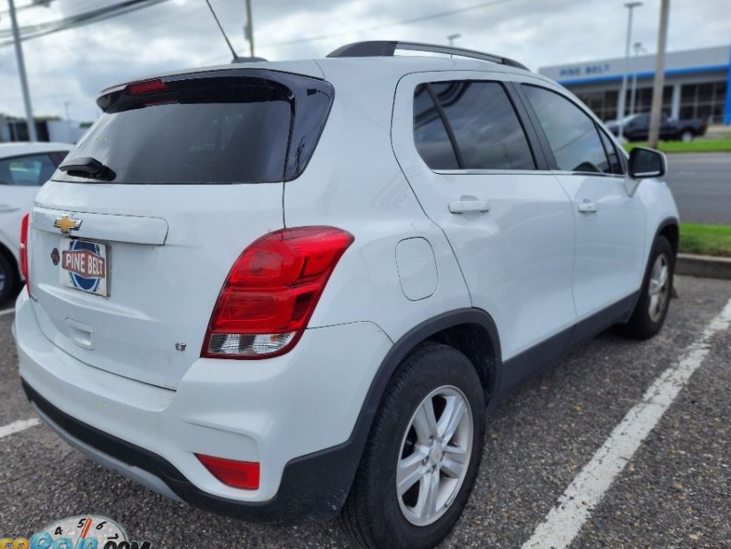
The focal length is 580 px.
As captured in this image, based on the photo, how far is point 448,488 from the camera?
87.3 inches

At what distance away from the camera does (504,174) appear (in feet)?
8.31

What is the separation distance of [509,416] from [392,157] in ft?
5.95

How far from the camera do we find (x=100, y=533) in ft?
7.46

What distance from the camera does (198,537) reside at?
2.25 m

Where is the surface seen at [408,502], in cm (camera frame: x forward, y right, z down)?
(213, 16, 84)

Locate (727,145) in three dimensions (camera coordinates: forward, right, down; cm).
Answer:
(2476, 1500, -537)

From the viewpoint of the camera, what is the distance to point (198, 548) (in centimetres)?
218

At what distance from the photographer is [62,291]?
2082 mm

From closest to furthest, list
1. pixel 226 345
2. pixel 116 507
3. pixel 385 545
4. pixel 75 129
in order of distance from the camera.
pixel 226 345, pixel 385 545, pixel 116 507, pixel 75 129

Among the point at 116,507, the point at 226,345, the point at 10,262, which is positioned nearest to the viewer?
the point at 226,345

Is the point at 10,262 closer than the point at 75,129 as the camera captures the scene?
Yes

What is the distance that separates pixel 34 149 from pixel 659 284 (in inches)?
230

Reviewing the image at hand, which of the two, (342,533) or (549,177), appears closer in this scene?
(342,533)

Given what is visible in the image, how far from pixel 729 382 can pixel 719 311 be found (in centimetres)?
150

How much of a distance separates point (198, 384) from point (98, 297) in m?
0.55

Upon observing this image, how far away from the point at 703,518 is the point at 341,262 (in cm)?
183

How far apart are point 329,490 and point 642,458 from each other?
174 cm

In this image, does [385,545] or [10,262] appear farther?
[10,262]

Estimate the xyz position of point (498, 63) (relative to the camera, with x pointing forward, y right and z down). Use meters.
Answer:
(2.95, 0.67, -1.06)

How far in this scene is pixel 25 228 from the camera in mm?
2535

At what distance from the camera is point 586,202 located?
10.0ft

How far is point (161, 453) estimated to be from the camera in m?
1.73
